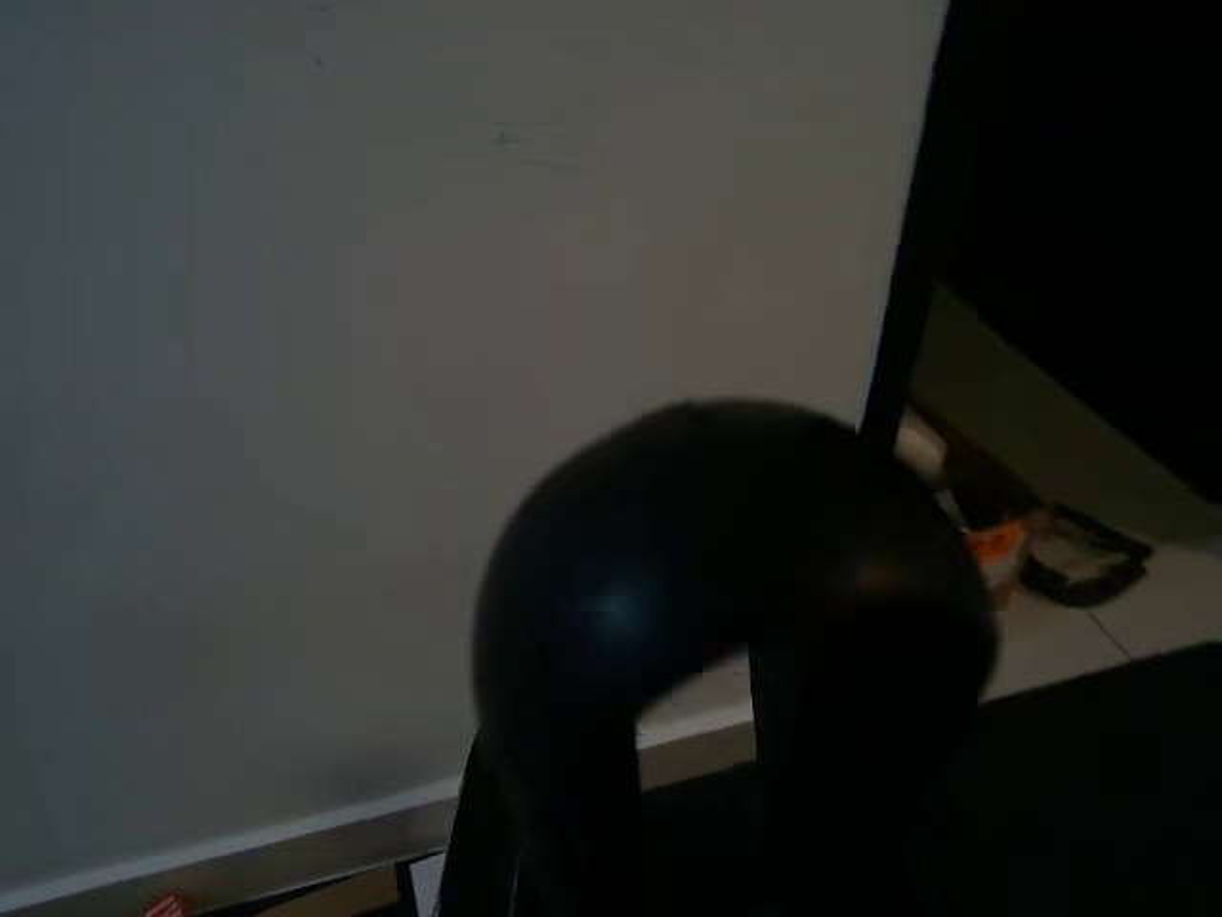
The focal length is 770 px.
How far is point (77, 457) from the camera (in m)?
0.466
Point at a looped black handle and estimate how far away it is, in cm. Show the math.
Position in the image: (718, 526)
Edge pixels: (476, 660), (993, 656)
Span in pixels = sqrt((993 - 476)^2 + (660 - 656)^2) = 517 px
Actual span ≈ 4.9 cm
Distance = focal length * actual span / span in pixels = 770 * 4.9 / 517 = 7.3 cm
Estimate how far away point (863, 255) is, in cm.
52.5
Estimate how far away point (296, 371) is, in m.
0.471
